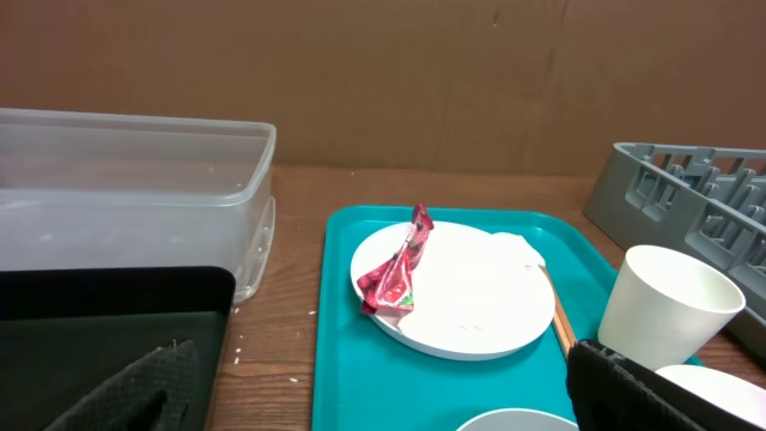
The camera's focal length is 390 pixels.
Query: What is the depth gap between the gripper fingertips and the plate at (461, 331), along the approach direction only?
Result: 18.1 cm.
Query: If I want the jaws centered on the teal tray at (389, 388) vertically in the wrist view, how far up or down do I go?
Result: Down 16.1 cm.
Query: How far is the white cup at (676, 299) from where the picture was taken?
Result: 25.8 cm.
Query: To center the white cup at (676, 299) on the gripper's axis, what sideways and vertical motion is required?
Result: Right 19.7 cm and down 9.2 cm.
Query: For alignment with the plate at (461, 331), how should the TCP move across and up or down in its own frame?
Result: Right 6.5 cm and down 15.8 cm.
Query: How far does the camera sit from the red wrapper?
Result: 31.2 cm.
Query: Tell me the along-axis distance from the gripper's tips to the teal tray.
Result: 12.5 cm.
